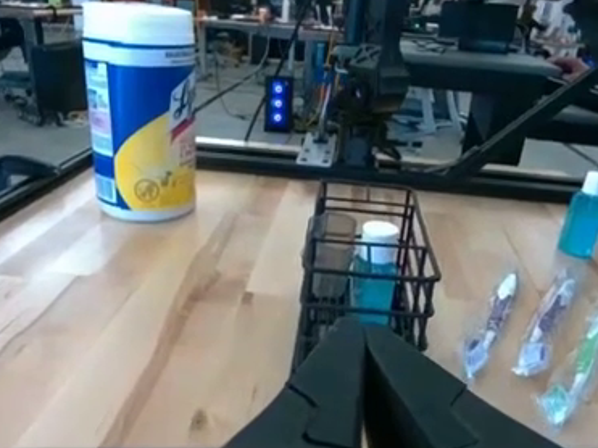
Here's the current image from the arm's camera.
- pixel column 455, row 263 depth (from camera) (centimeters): 60.9
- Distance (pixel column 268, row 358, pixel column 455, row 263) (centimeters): 28.8
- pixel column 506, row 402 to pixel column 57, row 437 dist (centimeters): 32.7
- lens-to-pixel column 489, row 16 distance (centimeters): 139.6
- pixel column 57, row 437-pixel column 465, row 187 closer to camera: pixel column 57, row 437
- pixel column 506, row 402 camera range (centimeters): 39.4
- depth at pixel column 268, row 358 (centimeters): 42.2
